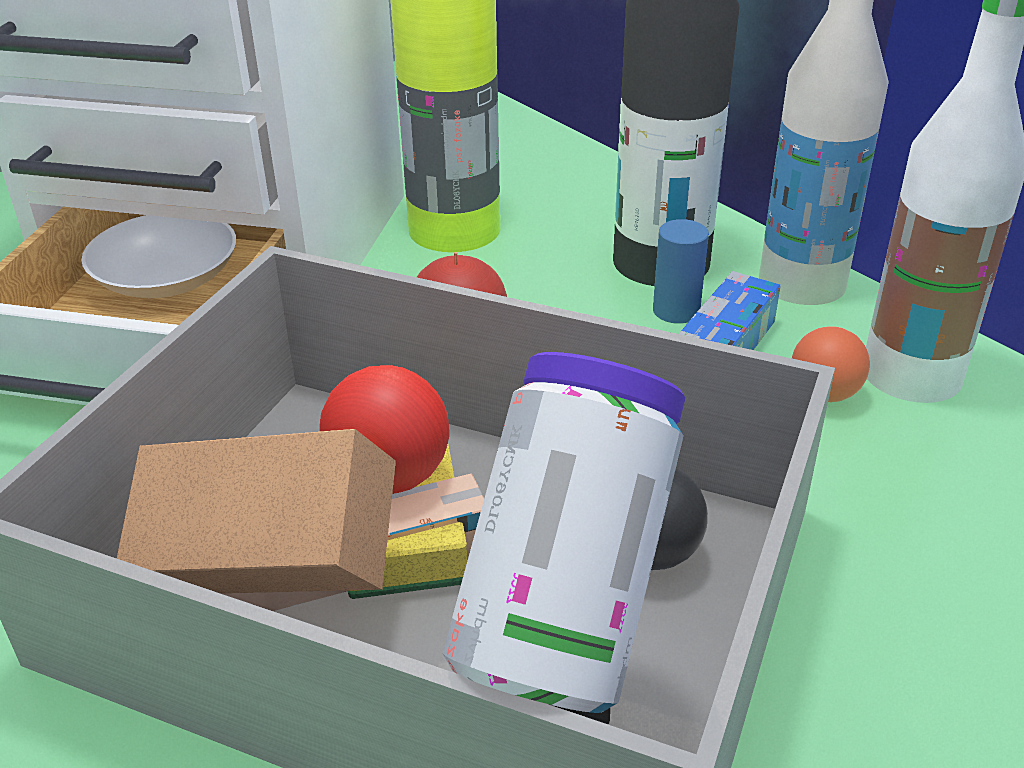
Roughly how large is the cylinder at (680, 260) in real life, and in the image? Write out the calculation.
Real size ~ 8.4 cm
Opposite edges: (673, 322), (685, 220)
Size in the image = sqrt((685 - 673)**2 + (322 - 220)**2) = 103 px
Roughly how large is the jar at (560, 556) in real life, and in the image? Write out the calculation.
Real size ~ 15.0 cm
Opposite edges: (525, 697), (609, 361)
Size in the image = sqrt((609 - 525)**2 + (697 - 361)**2) = 346 px
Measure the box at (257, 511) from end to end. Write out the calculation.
Real size ~ 15.0 cm
Opposite edges: (125, 515), (390, 508)
Size in the image = sqrt((390 - 125)**2 + (515 - 508)**2) = 265 px
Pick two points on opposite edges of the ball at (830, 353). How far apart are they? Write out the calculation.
Real size ~ 5.4 cm
Opposite edges: (811, 331), (859, 388)
Size in the image = sqrt((859 - 811)**2 + (388 - 331)**2) = 75 px
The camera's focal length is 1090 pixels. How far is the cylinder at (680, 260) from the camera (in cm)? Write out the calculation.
Depth = focal length * real size / size in the image = 1090 * 8.4 / 103 = 88.9 cm
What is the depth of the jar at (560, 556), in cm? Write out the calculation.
Depth = focal length * real size / size in the image = 1090 * 15.0 / 346 = 47.3 cm
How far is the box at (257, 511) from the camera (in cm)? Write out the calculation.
Depth = focal length * real size / size in the image = 1090 * 15.0 / 265 = 61.7 cm
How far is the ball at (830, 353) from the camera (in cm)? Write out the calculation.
Depth = focal length * real size / size in the image = 1090 * 5.4 / 75 = 78.5 cm
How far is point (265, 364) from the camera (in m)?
0.80
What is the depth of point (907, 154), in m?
2.61
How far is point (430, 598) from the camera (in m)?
0.67
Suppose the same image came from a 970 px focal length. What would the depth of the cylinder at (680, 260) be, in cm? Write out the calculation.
Depth = focal length * real size / size in the image = 970 * 8.4 / 103 = 79.1 cm
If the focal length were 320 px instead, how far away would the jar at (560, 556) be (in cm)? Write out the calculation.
Depth = focal length * real size / size in the image = 320 * 15.0 / 346 = 13.9 cm
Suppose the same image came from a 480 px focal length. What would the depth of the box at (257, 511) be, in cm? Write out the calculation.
Depth = focal length * real size / size in the image = 480 * 15.0 / 265 = 27.2 cm
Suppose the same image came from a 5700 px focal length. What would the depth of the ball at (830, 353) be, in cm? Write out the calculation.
Depth = focal length * real size / size in the image = 5700 * 5.4 / 75 = 410.4 cm
